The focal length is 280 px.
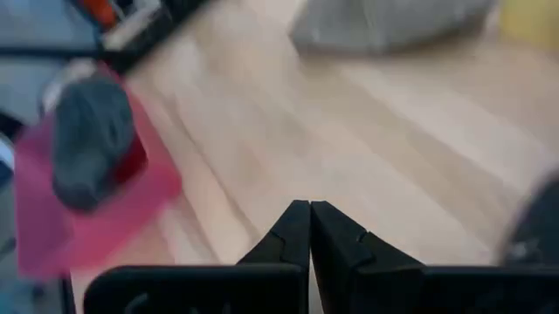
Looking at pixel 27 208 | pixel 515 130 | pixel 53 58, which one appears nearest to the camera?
pixel 515 130

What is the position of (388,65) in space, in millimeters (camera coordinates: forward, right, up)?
(313, 119, 104)

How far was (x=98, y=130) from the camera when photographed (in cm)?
31.1

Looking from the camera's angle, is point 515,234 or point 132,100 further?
point 132,100

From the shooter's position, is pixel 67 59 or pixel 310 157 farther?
pixel 67 59

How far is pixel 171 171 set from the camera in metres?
0.332

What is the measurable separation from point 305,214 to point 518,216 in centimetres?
21.4

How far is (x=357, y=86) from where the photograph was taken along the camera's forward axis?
0.317 m

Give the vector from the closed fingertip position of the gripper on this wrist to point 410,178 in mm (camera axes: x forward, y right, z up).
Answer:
(145, 105, 1)

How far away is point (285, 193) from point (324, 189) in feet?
0.136

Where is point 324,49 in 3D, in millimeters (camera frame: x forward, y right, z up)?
(353, 54, 137)

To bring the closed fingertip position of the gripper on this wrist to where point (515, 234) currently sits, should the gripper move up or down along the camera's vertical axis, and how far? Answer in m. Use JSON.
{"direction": "down", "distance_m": 0.037}

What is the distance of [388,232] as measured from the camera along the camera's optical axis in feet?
0.794

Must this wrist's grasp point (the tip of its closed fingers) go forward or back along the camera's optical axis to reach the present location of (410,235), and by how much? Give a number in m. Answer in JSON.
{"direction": "forward", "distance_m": 0.126}

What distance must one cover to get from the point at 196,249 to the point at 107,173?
12.0 centimetres

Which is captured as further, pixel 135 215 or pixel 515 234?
pixel 135 215

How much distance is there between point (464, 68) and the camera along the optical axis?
27.9 centimetres

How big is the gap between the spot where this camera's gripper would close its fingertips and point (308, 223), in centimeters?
2.8

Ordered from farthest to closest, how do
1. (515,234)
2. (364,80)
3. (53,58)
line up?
1. (53,58)
2. (364,80)
3. (515,234)

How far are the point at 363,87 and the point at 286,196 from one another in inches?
5.81

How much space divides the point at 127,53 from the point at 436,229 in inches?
21.13

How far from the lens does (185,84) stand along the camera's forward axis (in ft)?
1.440

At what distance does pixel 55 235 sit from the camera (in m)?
0.351

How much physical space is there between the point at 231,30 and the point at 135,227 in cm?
32.6

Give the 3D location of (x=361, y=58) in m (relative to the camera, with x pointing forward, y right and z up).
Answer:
(0.331, 0.093, 0.118)

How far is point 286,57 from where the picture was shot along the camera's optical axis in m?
0.379

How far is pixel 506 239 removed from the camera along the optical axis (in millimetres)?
209
